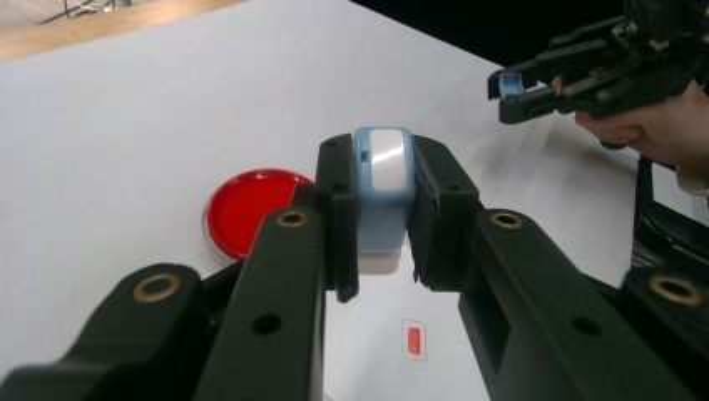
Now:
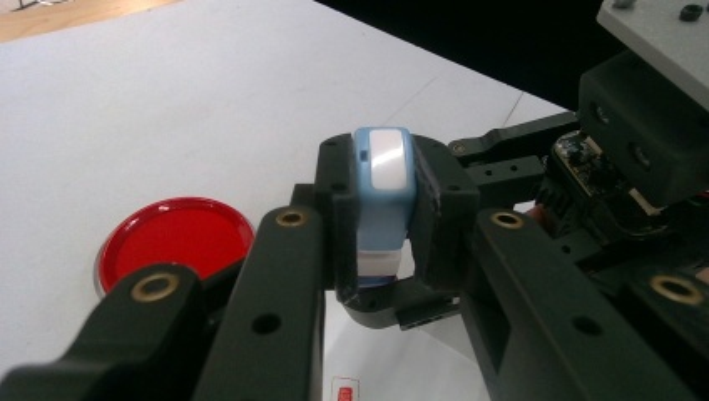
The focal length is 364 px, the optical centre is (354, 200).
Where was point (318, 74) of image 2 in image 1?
[367, 69]
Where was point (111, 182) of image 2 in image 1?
[201, 156]
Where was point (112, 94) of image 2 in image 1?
[192, 83]
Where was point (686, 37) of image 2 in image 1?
out of view
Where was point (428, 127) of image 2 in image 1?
[470, 118]
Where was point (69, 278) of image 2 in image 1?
[179, 230]
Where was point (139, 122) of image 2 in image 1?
[218, 107]
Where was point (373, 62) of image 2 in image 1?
[415, 59]
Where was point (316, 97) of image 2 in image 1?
[367, 89]
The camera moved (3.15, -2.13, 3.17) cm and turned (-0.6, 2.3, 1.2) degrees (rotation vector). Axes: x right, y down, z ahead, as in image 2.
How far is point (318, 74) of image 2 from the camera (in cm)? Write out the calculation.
In image 1: (367, 69)
Lens distortion: small
Without the rotation = (367, 69) rotated by (0.6, -2.3, -1.2) degrees = (350, 65)
Parallax in x = 350 − 318 = 32 px
Pixels from centre = 350 − 354 = -4 px
Depth = (focal length × move right − pixels from centre × move ahead) ÷ parallax = (364 × 3.15 − (-4) × 3.17) ÷ 32 = (1146.6 − (-12.68)) ÷ 32 = 1159.28 ÷ 32 = 36.2 cm
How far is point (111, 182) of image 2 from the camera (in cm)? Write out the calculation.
In image 1: (201, 156)
Lens distortion: small
Without the rotation = (201, 156) rotated by (0.6, -2.3, -1.2) degrees = (182, 155)
Parallax in x = 182 − 111 = 71 px
Pixels from centre = 182 − 354 = -172 px
Depth = (focal length × move right − pixels from centre × move ahead) ÷ parallax = (364 × 3.15 − (-172) × 3.17) ÷ 71 = (1146.6 − (-545.24)) ÷ 71 = 1691.84 ÷ 71 = 23.8 cm
